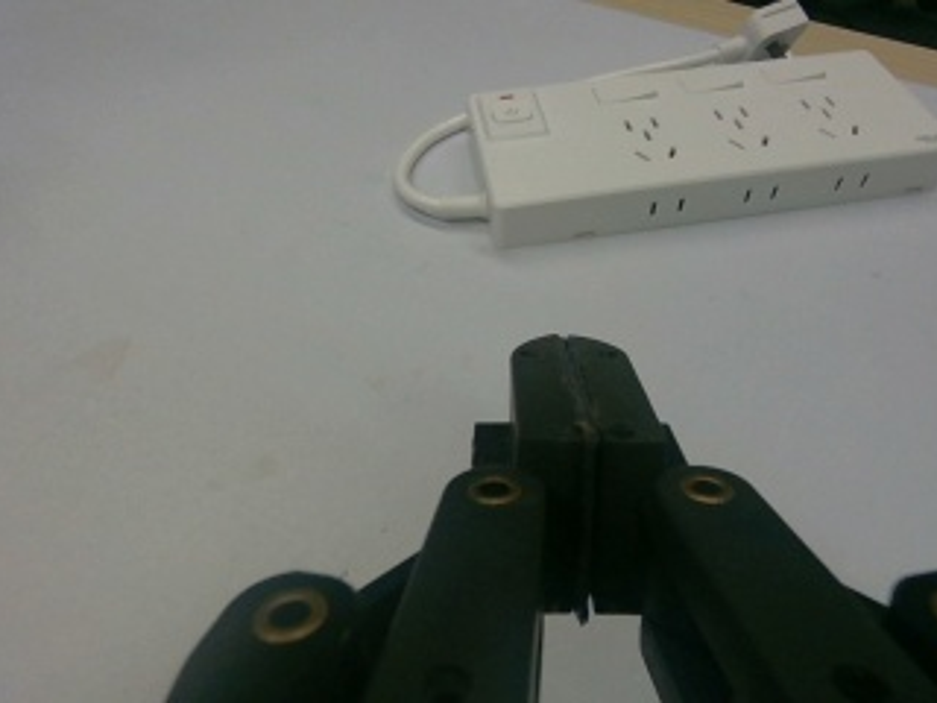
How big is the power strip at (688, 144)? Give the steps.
True size ≈ 21.1 cm
Endpoints: (481, 171), (929, 114)
Size in the image = √((929 - 481)² + (171 - 114)²) = 452 px
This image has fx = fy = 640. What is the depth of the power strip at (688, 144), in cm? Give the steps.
Distance from the camera = focal length × true size / size in the image = 640 × 21.1 / 452 = 29.9 cm
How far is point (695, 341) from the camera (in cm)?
24.9
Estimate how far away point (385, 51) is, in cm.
38.7
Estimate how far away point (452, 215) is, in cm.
28.5
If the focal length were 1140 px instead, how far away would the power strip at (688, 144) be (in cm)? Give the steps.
Distance from the camera = focal length × true size / size in the image = 1140 × 21.1 / 452 = 53.2 cm
